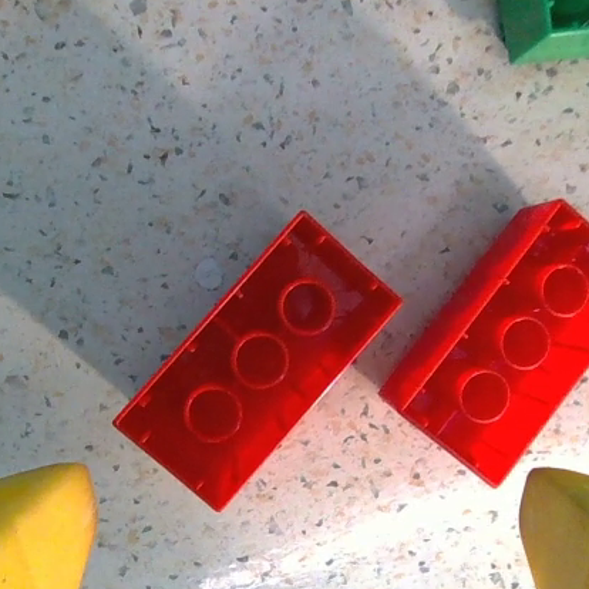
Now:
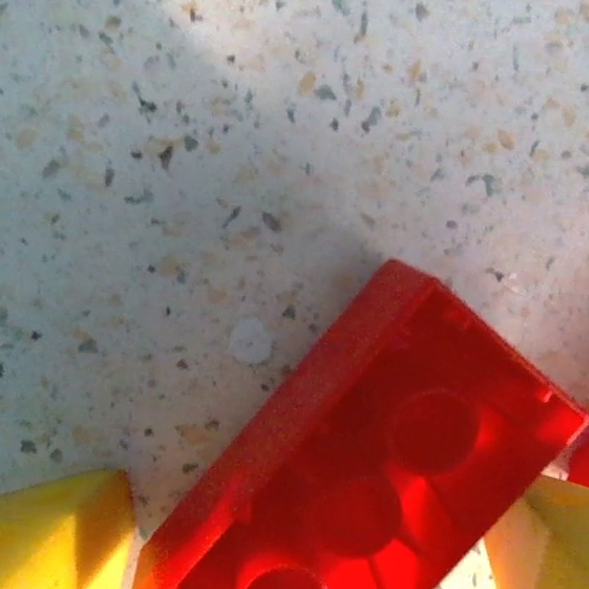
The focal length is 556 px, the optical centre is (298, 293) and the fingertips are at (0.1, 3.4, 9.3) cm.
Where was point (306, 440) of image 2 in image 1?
[229, 302]
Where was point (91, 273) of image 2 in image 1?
[114, 225]
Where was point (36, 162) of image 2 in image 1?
[89, 158]
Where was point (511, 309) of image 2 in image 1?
[379, 263]
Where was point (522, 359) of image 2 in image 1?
[359, 263]
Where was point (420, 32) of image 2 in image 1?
[315, 94]
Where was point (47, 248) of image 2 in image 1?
[90, 208]
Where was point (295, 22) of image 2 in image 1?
[241, 87]
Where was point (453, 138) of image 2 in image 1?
[336, 154]
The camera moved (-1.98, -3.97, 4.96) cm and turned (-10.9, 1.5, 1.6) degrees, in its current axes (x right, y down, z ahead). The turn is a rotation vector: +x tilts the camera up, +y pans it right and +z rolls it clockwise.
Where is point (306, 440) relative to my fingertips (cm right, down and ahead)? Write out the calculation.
Same point in image 1: (229, 302)
Lens distortion: small
Without the rotation = (229, 302) rotated by (10.9, -1.5, -1.6) degrees = (212, 197)
Parallax in y = 197 - 440 = -243 px
Pixels from centre = 197 - 293 = -96 px
Depth = (focal length * move down - pixels from centre * move ahead) / parallax = (556 * (-3.97) - (-96) * 4.96) / (-243) = (-2207.32 - (-476.16)) / (-243) = -1731.16 / (-243) = 7.1 cm
Right of the camera = (x - centre x) * depth / focal length = (306 - 298) * 7.1 / 556 = 0.1 cm
Down from the camera = (y - centre y) * depth / focal length = (440 - 293) * 7.1 / 556 = 1.9 cm
From the fingertips = (right, down, depth) - fingertips = (0.1, 1.9, 7.1) - (0.1, 3.4, 9.3) = (0.0, -1.5, -2.2) cm
If I closed now, would that point be between the fingertips? no
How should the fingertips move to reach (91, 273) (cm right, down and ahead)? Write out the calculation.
Same point in image 1: (114, 225)
Lens distortion: small
Without the rotation = (114, 225) rotated by (10.9, -1.5, -1.6) degrees = (86, 118)
Parallax in y = 118 - 273 = -155 px
Pixels from centre = 118 - 293 = -175 px
Depth = (focal length * move down - pixels from centre * move ahead) / parallax = (556 * (-3.97) - (-175) * 4.96) / (-155) = (-2207.32 - (-868)) / (-155) = -1339.32 / (-155) = 8.6 cm
Right of the camera = (x - centre x) * depth / focal length = (91 - 298) * 8.6 / 556 = -3.2 cm
Down from the camera = (y - centre y) * depth / focal length = (273 - 293) * 8.6 / 556 = -0.3 cm
From the fingertips = (right, down, depth) - fingertips = (-3.2, -0.3, 8.6) - (0.1, 3.4, 9.3) = (-3.3, -3.7, -0.7) cm
If I closed now, would that point be between the fingertips? no
